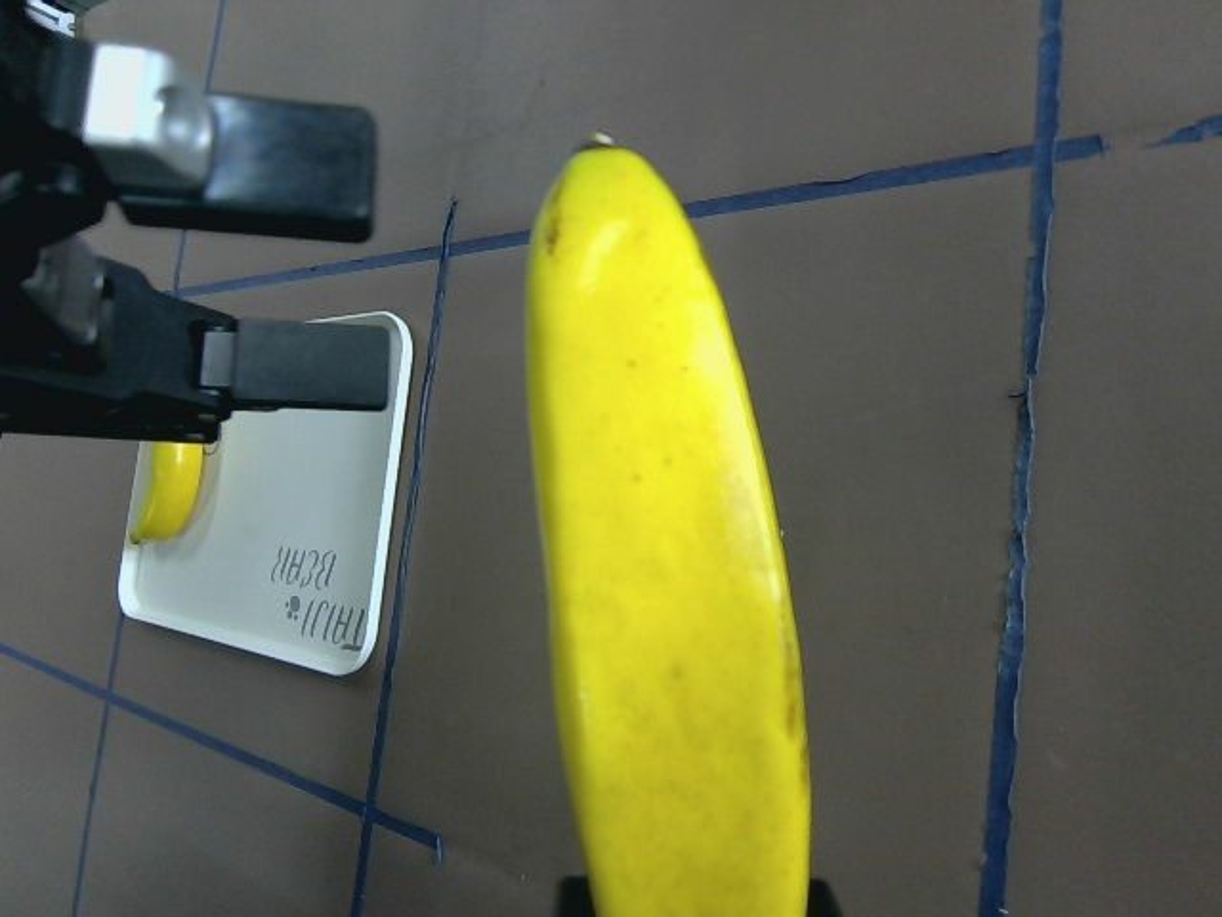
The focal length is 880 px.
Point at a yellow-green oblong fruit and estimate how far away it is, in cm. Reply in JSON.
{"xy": [676, 667], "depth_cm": 11.9}
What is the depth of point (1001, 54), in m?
0.418
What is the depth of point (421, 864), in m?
0.570
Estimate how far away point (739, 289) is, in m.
0.487
